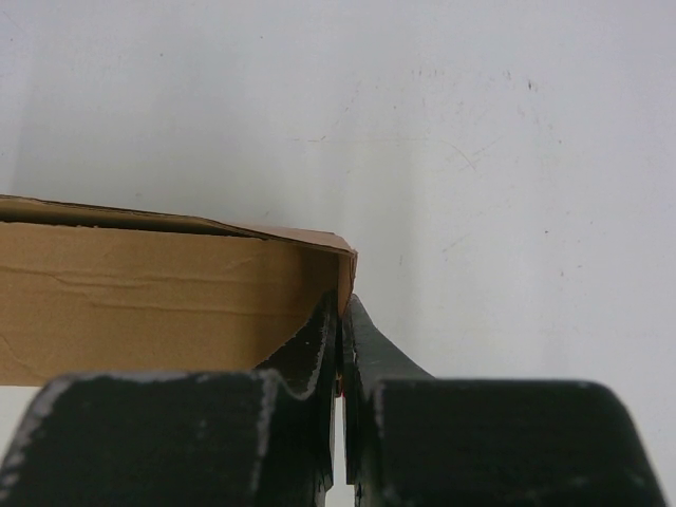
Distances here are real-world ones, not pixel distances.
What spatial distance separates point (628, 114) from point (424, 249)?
24.6 cm

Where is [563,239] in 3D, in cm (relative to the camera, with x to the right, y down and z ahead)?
(19.6, -1.5, 36.4)

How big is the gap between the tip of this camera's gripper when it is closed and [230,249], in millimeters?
47

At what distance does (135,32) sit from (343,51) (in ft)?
0.611

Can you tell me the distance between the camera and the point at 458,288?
34.9cm

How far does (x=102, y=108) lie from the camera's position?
350 millimetres

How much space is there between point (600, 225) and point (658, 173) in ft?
0.269

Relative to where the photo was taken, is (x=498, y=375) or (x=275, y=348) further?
(x=498, y=375)

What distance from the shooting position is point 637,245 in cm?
36.8

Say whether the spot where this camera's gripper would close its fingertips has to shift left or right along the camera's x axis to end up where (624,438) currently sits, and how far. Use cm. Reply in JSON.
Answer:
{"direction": "right", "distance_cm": 2.3}

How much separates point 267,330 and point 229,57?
30.3 cm

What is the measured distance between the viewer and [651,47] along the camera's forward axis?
405 millimetres

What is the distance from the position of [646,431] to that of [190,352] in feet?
1.242

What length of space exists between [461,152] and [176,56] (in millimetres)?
267

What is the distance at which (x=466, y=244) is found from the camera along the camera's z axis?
356 mm

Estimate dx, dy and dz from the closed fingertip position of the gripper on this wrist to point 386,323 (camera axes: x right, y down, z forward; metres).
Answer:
(0.037, 0.038, 0.190)

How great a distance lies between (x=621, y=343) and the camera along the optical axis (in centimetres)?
35.2

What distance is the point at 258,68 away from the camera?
0.368m

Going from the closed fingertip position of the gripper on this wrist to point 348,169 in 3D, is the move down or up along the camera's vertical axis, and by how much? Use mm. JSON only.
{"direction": "up", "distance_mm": 92}

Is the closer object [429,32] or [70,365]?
[70,365]

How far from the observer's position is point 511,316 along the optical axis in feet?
1.143

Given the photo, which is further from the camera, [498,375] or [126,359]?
[498,375]

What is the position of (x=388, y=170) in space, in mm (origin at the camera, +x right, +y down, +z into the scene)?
(40, -75, 361)

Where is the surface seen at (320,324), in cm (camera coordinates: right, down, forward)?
(-0.6, 1.8, 11.1)

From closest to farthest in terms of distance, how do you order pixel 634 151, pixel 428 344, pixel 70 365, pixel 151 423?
pixel 151 423
pixel 70 365
pixel 428 344
pixel 634 151

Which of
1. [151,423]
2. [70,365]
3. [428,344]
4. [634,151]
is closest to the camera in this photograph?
[151,423]

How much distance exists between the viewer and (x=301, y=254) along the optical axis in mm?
162
